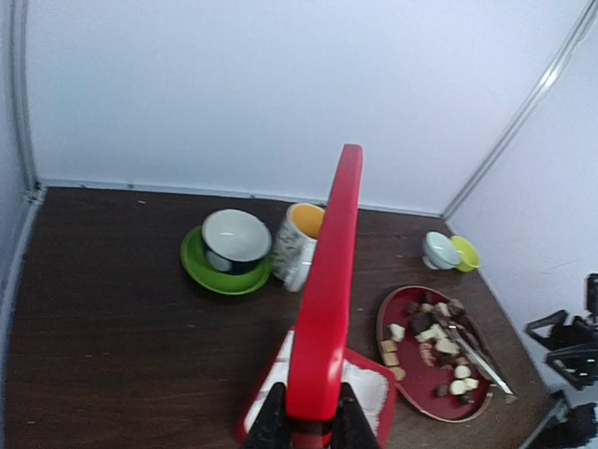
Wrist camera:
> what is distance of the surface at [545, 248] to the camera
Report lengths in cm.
73 cm.
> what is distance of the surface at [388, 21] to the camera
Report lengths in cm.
49 cm.
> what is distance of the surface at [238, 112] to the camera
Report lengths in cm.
55 cm.
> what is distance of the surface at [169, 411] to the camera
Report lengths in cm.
33 cm.
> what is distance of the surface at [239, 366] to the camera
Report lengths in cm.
41 cm.
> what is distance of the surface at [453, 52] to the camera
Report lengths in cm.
58 cm.
